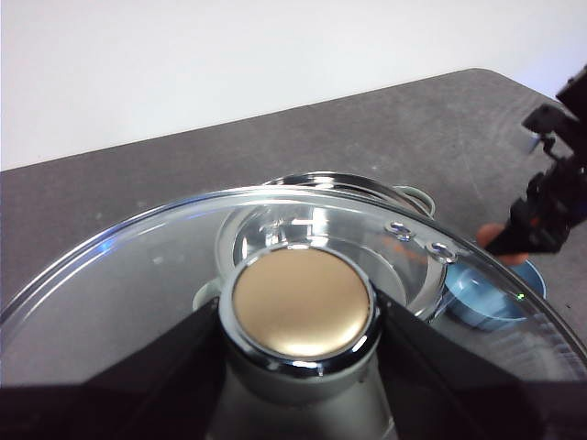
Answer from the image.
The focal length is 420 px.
Input: What distance separates the lid at (138, 284) from the camera? Report lengths in inches. Format: JSON
Output: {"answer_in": 7.0}
Input: Quick one: depth of point (100, 150)? Report lengths in inches. Format: JSON
Output: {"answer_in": 31.4}
Input: What's the range from the camera to point (519, 72)? Report lengths in inches. Format: JSON
Output: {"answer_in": 47.7}
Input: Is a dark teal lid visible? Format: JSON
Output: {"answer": false}
